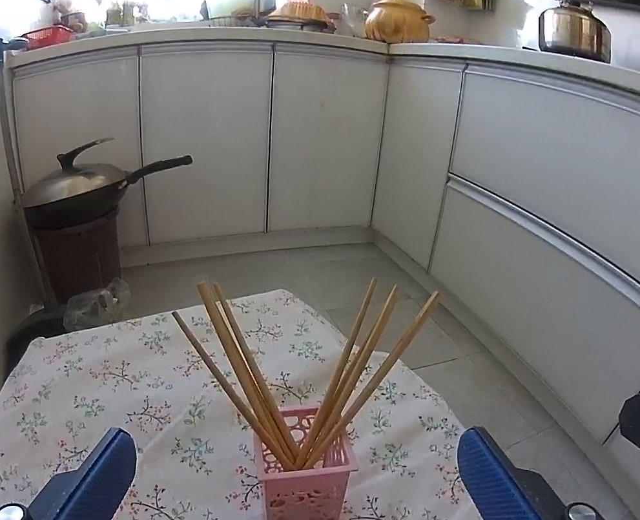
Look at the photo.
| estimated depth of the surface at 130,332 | 536 mm |
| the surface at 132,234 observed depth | 1202 mm |
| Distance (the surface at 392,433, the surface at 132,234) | 1084 mm |
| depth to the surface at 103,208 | 879 mm |
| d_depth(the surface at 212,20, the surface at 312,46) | 200 mm |
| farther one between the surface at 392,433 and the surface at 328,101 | the surface at 328,101 |
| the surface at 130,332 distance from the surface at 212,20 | 1354 mm |
